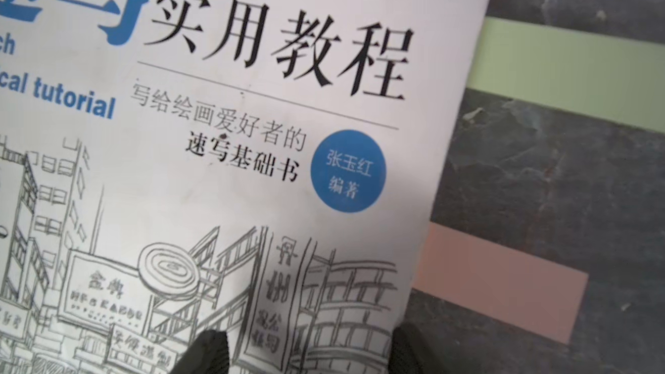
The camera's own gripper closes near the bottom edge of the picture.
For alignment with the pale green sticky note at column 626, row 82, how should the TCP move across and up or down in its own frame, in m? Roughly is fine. right 0.10, up 0.06
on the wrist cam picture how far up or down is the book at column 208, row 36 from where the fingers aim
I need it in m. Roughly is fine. up 0.07
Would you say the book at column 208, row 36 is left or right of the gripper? left
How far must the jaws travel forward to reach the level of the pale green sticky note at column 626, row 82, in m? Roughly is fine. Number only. 0.04
